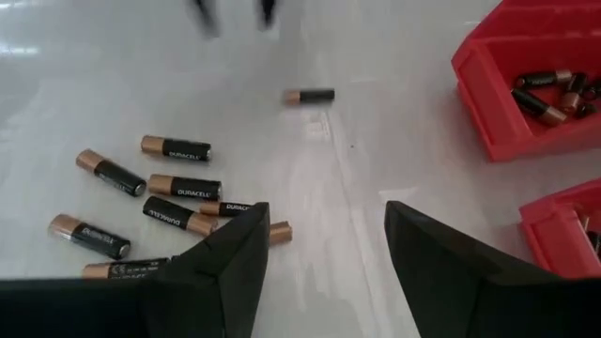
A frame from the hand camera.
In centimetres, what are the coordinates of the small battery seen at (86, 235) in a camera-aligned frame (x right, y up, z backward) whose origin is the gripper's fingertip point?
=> (-14.4, -2.4, -8.0)
